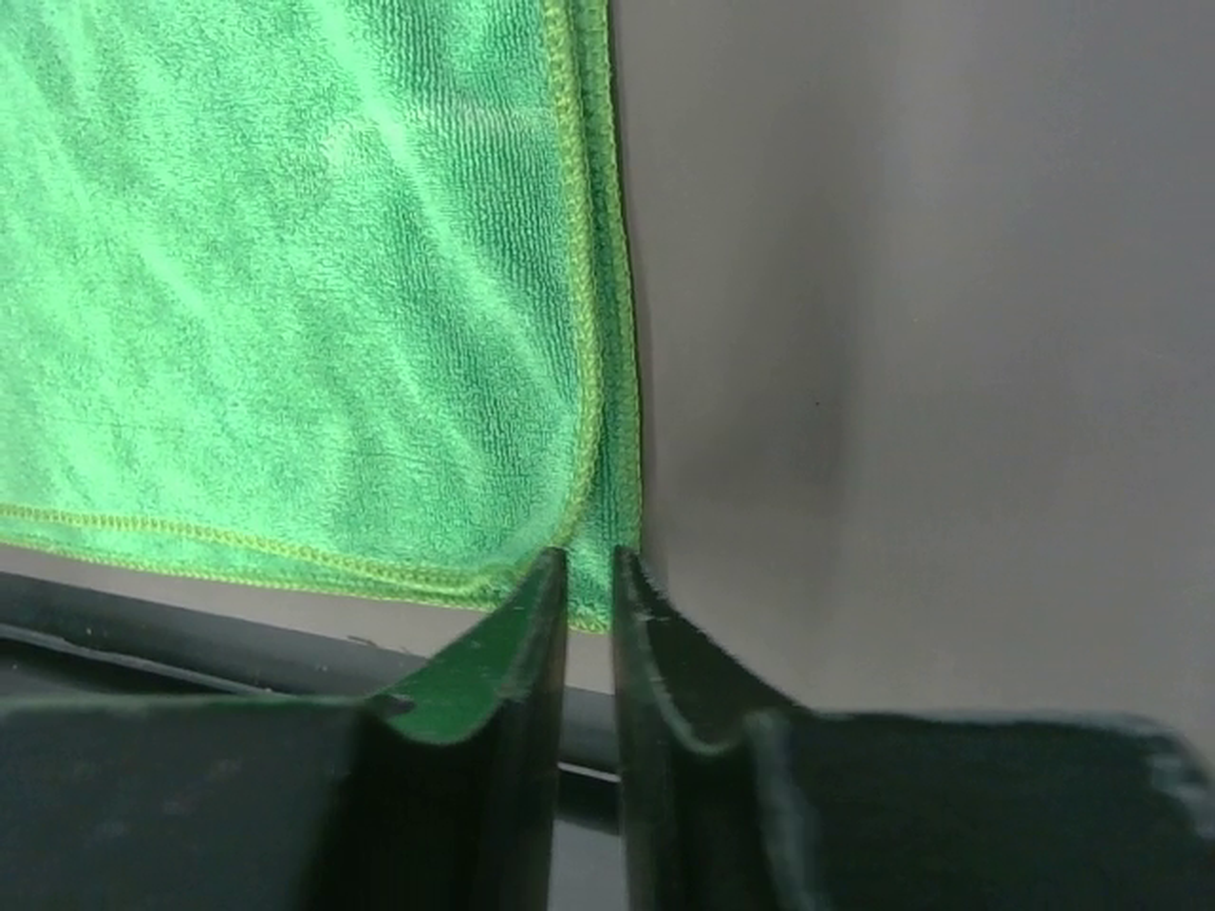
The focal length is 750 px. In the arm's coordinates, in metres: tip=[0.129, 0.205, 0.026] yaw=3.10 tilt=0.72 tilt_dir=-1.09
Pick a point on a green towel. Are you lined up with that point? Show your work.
Green towel: pixel (317, 308)
Spot straight below the gripper: (618, 536)
Offset right in the picture ≈ -0.075 m
Offset up in the picture ≈ 0.047 m
Picture right, in the arm's axes = (cos(yaw), sin(yaw)) = (cos(3.10), sin(3.10)) = (-0.999, 0.042)
Picture up, in the arm's axes = (-sin(yaw), cos(yaw)) = (-0.042, -0.999)
Move = offset right * picture right + offset up * picture up = -0.075 * (-0.999, 0.042) + 0.047 * (-0.042, -0.999) = (0.073, -0.050) m
Target = tip + move = (0.129, 0.205) + (0.073, -0.050) = (0.202, 0.155) m
Length of the move = sqrt(0.073^2 + (-0.050)^2) = 0.088 m
Lined up (within 0.02 m)? 0.088 >= 0.02, so no
